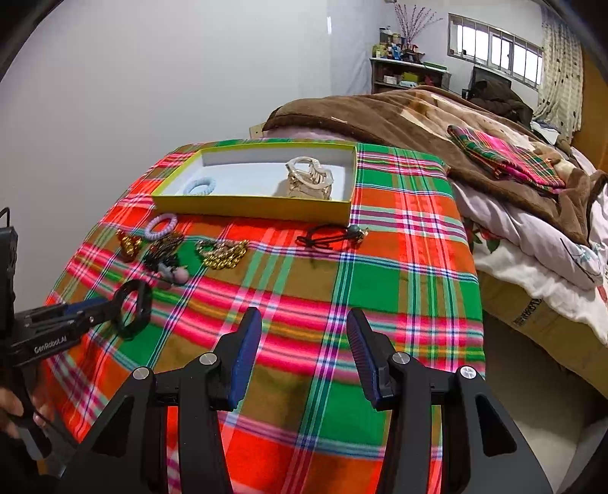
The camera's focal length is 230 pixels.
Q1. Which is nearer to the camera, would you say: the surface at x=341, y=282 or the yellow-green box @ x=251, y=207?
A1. the surface at x=341, y=282

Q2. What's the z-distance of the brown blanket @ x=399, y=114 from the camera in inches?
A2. 21.5 inches

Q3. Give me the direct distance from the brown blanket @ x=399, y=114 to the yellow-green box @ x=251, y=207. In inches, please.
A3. 22.5 inches

